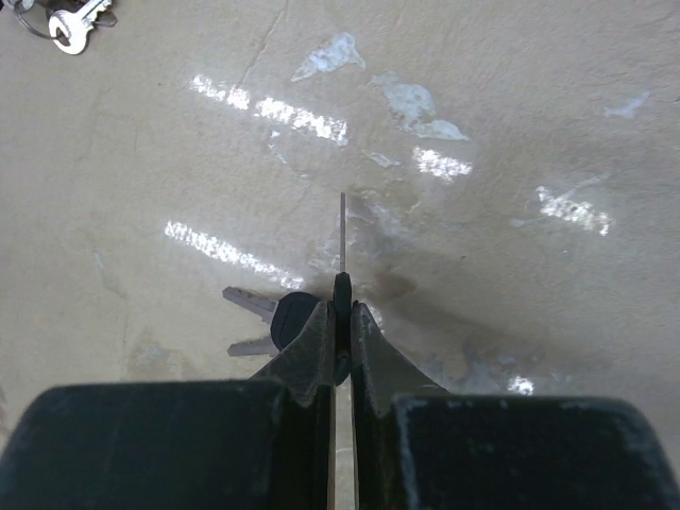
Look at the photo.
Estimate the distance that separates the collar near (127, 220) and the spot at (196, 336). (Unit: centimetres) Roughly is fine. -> Not found.
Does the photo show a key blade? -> Yes.
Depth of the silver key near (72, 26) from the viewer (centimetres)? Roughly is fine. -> 20 centimeters.
